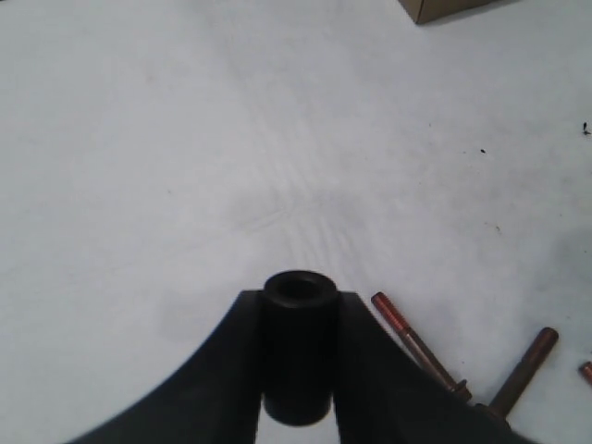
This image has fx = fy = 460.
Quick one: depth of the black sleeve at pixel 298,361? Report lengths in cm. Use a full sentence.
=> The camera is separated from the black sleeve at pixel 298,361 by 10.6 centimeters.
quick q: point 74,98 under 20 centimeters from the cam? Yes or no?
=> No.
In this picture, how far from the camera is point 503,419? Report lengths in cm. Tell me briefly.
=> The depth of point 503,419 is 24.5 centimeters.
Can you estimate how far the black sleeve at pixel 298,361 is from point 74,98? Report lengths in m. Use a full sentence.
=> The segment joining point 74,98 and the black sleeve at pixel 298,361 has a length of 0.334 meters.
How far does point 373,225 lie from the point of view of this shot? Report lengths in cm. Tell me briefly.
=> The distance between the lens and point 373,225 is 30.7 centimeters.
